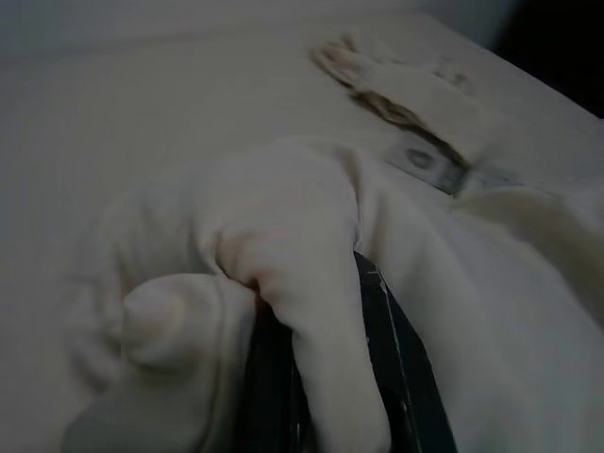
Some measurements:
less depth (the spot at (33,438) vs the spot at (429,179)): spot at (33,438)
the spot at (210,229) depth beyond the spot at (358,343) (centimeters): 3
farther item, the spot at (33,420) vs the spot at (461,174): spot at (461,174)
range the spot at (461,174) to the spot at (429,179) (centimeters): 6
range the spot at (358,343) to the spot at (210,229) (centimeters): 5
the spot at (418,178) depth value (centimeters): 60
